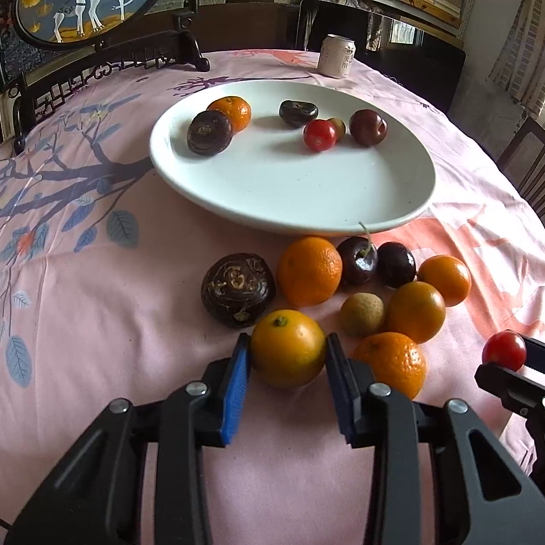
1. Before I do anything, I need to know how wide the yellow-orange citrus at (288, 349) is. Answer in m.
0.032 metres.
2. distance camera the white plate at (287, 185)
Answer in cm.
19.6 centimetres.
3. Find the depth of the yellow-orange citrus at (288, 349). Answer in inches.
4.1 inches.
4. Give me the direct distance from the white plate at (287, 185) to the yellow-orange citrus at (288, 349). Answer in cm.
13.4 centimetres.
